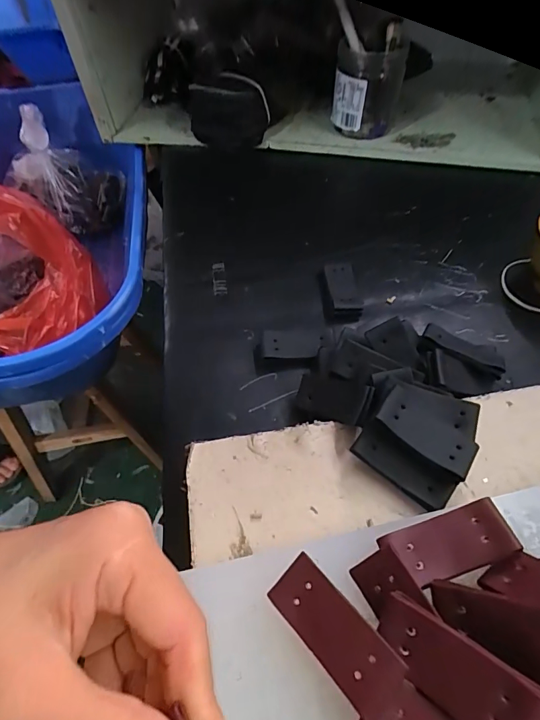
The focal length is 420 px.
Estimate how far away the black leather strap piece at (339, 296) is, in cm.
38.4
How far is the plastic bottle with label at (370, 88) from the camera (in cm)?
51.7
